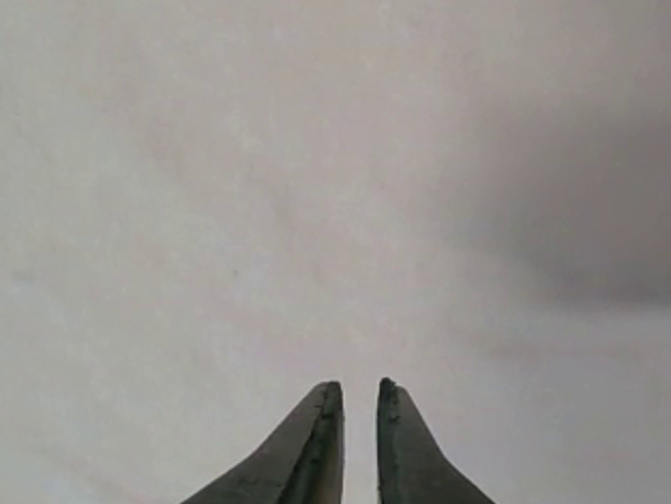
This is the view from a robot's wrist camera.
Tell me the distance from the viewpoint to the spot at pixel 226,58. Measure in centimeters.
18.4 centimetres

From the camera, how far is the spot at pixel 157,215 (centimeters)?
20.1 centimetres

Which object lies further away from the lens, the spot at pixel 474,475 or the spot at pixel 324,475?
The spot at pixel 474,475

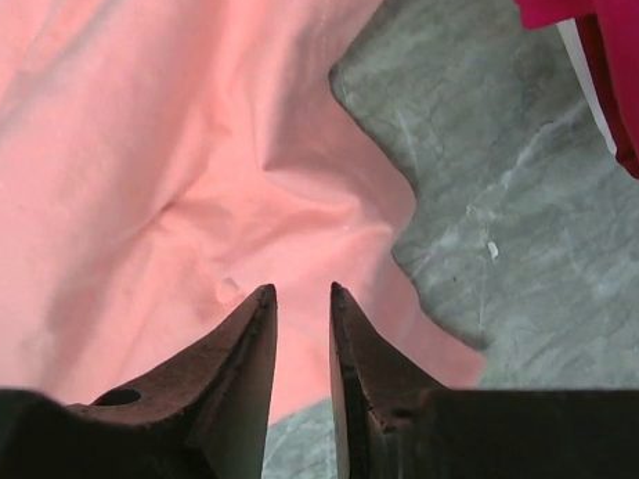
Tell me the distance from the viewpoint to the spot at pixel 595,262. Measure in centimeters.
23.7 centimetres

From the camera, how far is the spot at pixel 537,303 (centimeters)?
24.4 centimetres

Which object lies further away from the lens, the spot at pixel 374,411 or the spot at pixel 620,146?
The spot at pixel 620,146

